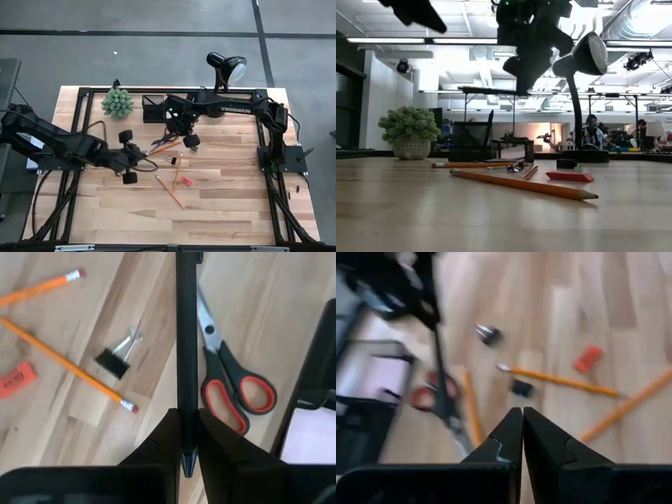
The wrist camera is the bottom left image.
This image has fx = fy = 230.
Lining up the fingers on the dark pen near (186, 357) means moving them 0.1 in to the left and 1.1 in up.
The dark pen near (186, 357) appears at a camera distance of 3.9 in.
